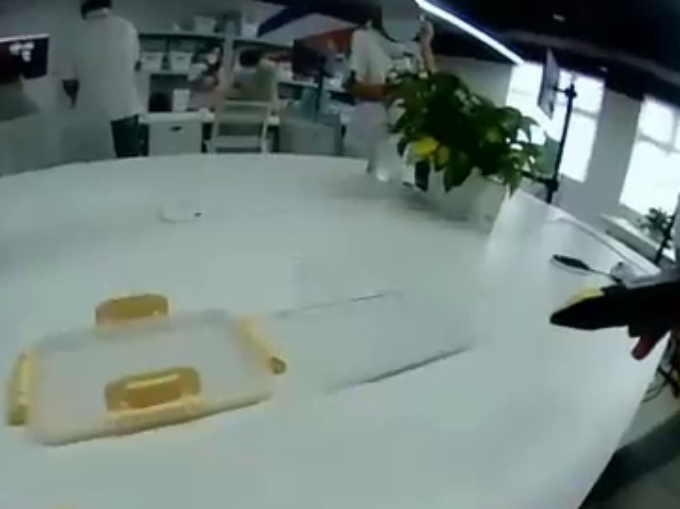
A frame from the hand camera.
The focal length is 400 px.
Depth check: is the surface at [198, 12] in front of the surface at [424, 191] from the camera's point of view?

No.

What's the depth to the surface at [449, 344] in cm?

37.2

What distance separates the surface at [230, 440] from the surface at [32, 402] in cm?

14.7

